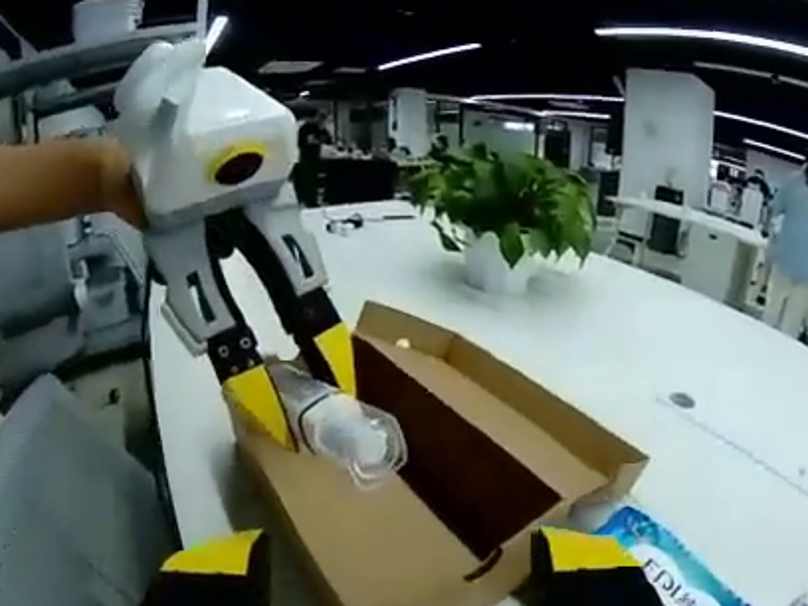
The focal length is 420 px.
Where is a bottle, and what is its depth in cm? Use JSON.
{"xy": [341, 430], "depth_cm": 16.8}
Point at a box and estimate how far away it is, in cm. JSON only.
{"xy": [436, 519], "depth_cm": 33.3}
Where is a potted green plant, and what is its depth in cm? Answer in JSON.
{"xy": [511, 212], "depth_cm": 69.4}
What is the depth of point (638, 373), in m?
0.544
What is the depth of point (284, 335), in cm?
64.3
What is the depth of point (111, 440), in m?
0.313
